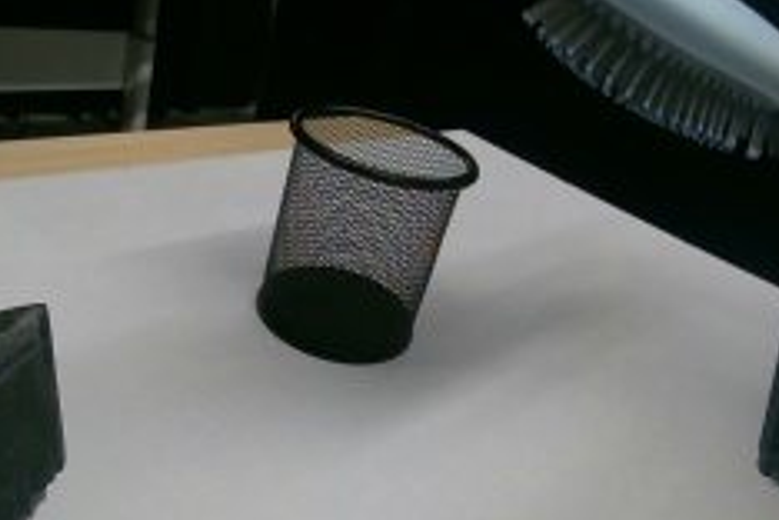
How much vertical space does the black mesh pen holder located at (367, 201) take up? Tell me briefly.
It stands 99 millimetres high.
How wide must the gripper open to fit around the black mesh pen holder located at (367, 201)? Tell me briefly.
Just about 76 millimetres.
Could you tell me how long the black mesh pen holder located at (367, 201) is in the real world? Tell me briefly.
About 125 millimetres, I think.
